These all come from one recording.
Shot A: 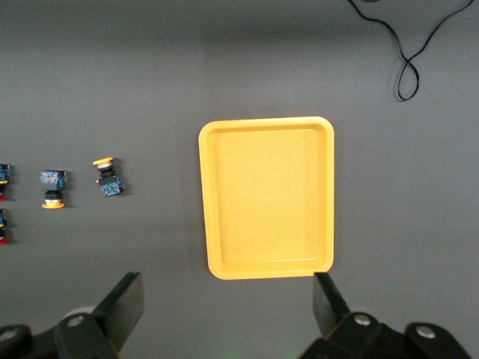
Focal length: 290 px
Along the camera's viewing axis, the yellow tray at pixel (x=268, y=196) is 61.4 centimeters out.
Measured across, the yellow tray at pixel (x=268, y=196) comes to 26.5 centimeters.
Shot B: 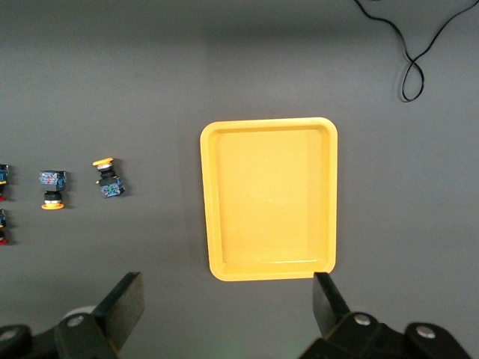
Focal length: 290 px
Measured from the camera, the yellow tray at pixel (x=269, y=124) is 55.6 centimeters away.
